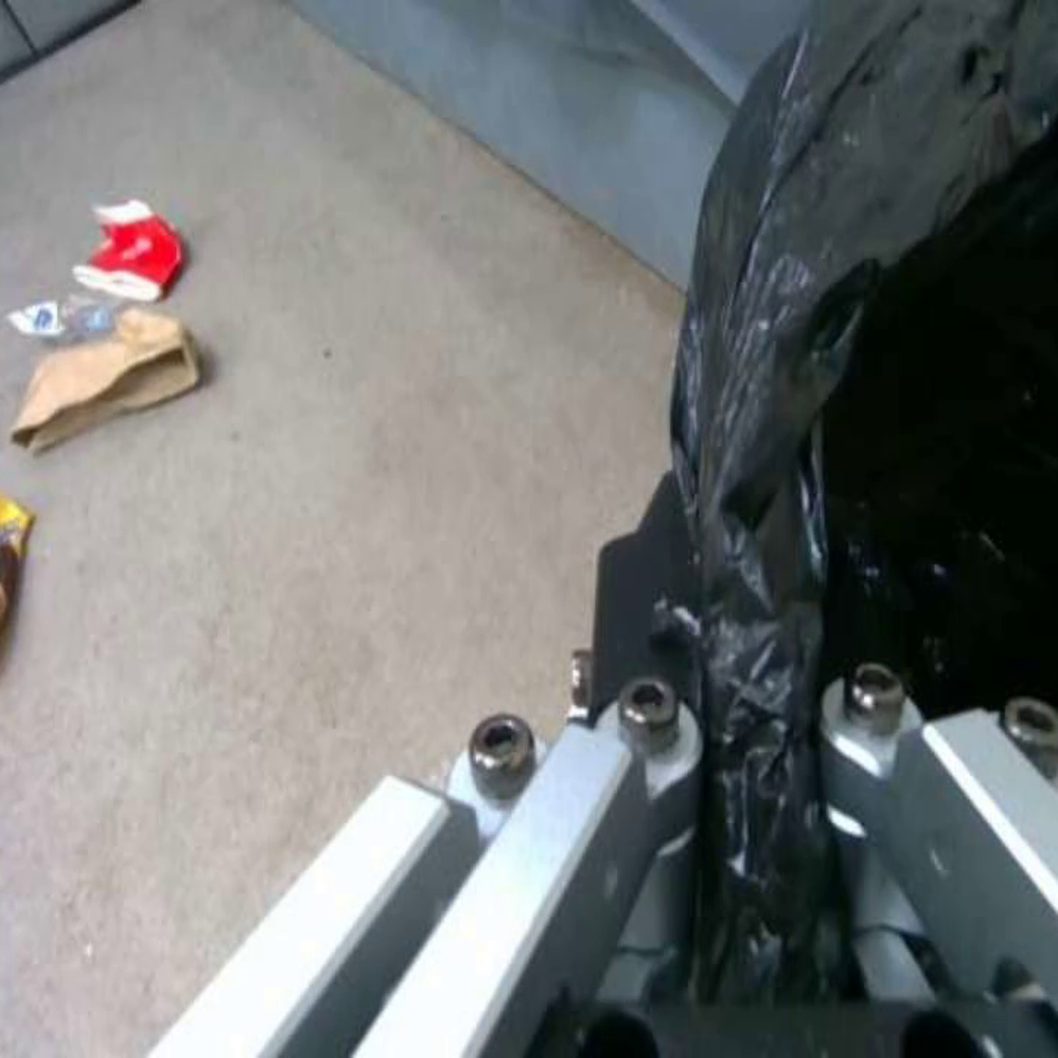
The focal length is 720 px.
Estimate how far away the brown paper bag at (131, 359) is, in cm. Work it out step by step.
Actual span ≈ 18.8 cm
Endpoints: (20, 404), (192, 336)
Apparent span = √((192 − 20)² + (404 − 336)²) = 185 px
Depth = focal length × actual span ÷ apparent span = 720 × 18.8 ÷ 185 = 73.2 cm
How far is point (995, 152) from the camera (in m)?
0.11
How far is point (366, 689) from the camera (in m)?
0.54
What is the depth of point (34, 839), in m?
0.53
